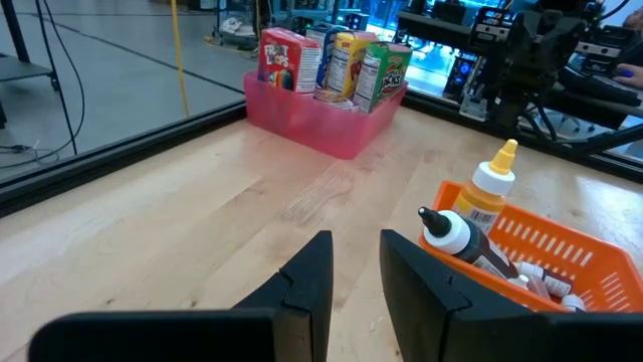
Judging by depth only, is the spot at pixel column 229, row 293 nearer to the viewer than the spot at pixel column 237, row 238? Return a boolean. True
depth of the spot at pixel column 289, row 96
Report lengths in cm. It's about 41.0 cm away.
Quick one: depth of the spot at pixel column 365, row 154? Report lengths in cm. 45.5 cm from the camera.
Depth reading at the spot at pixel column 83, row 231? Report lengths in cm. 24.8 cm, roughly.
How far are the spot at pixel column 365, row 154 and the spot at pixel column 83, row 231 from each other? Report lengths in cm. 32.8 cm
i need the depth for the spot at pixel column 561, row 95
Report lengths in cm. Depth: 85.1 cm.
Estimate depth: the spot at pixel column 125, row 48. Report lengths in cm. 348.4 cm from the camera.
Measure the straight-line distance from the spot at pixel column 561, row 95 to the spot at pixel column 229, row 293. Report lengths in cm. Best guess: 98.4 cm.
